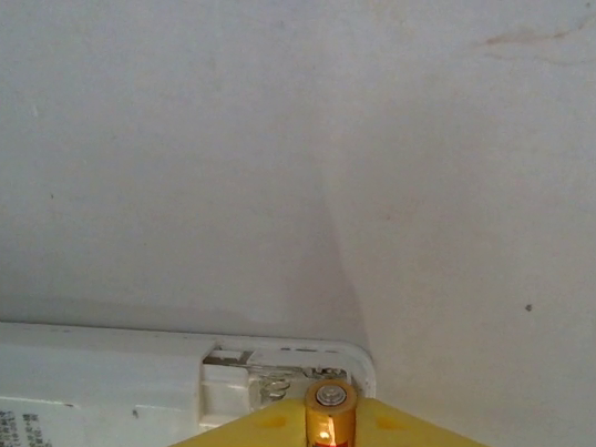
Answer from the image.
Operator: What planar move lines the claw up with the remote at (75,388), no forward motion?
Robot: The offset is 56 millimetres to the left and 6 millimetres up.
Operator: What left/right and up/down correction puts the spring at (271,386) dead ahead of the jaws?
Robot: Translate 13 millimetres to the left and 7 millimetres up.
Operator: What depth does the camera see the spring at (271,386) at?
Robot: Close to 94 millimetres.
